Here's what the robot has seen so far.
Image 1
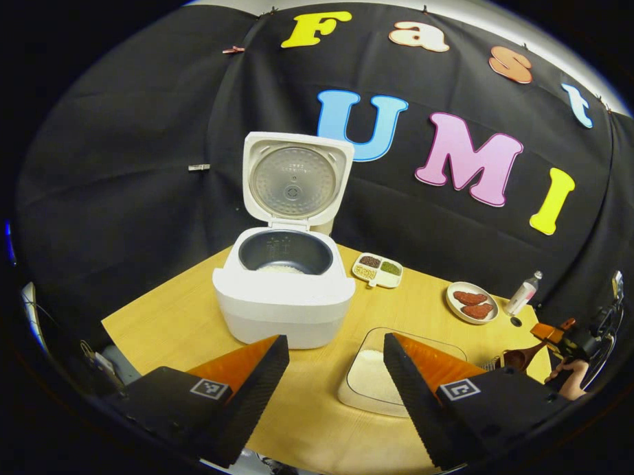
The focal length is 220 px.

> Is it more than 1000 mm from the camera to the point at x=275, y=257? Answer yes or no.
No
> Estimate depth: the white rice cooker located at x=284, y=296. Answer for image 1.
294 mm
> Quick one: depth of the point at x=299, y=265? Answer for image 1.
567 mm
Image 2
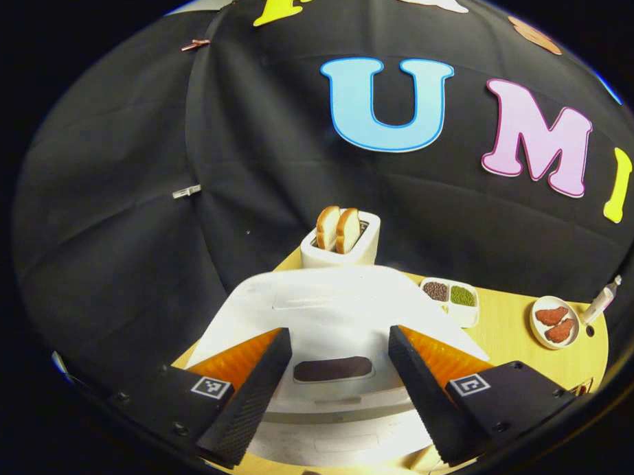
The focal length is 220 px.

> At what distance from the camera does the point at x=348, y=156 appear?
528 mm
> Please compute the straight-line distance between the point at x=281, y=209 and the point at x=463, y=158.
547 mm
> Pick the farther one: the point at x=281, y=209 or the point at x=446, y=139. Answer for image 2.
The point at x=281, y=209
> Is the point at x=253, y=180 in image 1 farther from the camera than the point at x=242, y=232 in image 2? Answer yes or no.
No
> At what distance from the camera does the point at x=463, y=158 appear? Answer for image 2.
394 mm
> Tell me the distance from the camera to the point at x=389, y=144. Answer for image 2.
465 mm
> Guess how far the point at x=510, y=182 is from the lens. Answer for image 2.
352 mm
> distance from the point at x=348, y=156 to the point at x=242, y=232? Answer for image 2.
479 mm
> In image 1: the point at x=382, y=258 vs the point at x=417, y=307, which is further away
The point at x=382, y=258
